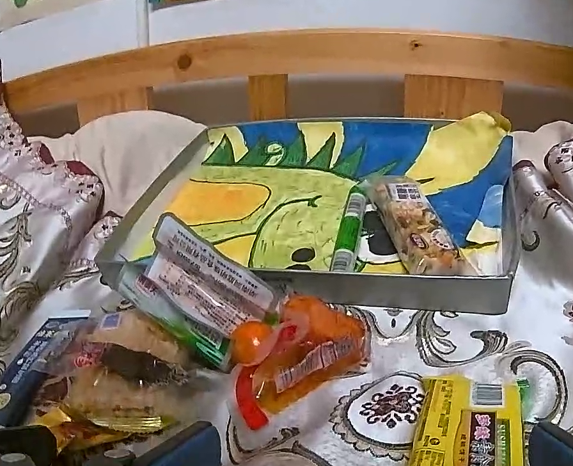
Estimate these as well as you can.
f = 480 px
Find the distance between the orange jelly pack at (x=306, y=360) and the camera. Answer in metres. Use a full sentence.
The orange jelly pack at (x=306, y=360) appears at a camera distance of 0.262 m.

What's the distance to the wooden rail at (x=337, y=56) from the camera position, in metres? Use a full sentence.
The distance from the camera to the wooden rail at (x=337, y=56) is 0.536 m.

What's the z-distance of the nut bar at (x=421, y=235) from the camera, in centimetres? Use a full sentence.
The depth of the nut bar at (x=421, y=235) is 33.5 cm.

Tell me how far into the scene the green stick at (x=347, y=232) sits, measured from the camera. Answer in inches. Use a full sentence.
From where the picture was taken, the green stick at (x=347, y=232) is about 15.1 in away.

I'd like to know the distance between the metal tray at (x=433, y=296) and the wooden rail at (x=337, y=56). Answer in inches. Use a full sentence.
Taking depth into account, the metal tray at (x=433, y=296) and the wooden rail at (x=337, y=56) are 13.5 in apart.

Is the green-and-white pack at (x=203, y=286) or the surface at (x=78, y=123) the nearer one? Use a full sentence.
Of the green-and-white pack at (x=203, y=286) and the surface at (x=78, y=123), the camera is closer to the green-and-white pack at (x=203, y=286).

